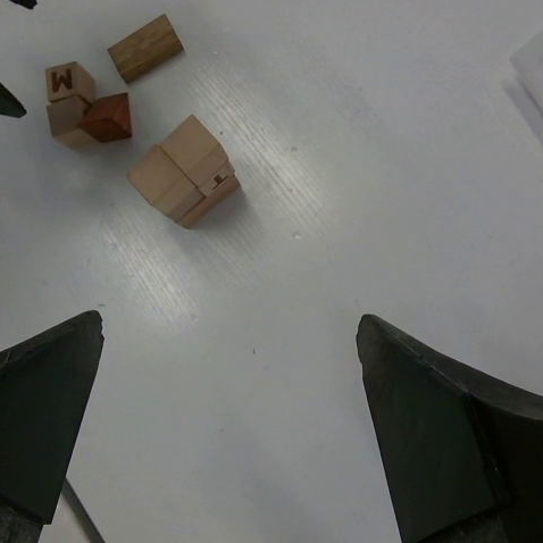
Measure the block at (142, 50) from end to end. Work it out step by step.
Real span ≈ 5.8 cm
Edge pixels: (116, 67), (174, 31)
Apparent span = √((174 − 116)² + (67 − 31)²) = 68 px
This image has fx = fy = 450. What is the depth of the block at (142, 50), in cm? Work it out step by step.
Distance from the camera = focal length × real span ÷ apparent span = 450 × 5.8 ÷ 68 = 38.4 cm
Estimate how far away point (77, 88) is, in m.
0.370
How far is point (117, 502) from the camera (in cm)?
36.7
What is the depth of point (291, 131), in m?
0.367
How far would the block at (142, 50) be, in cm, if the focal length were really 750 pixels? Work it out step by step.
Distance from the camera = focal length × real span ÷ apparent span = 750 × 5.8 ÷ 68 = 64.0 cm
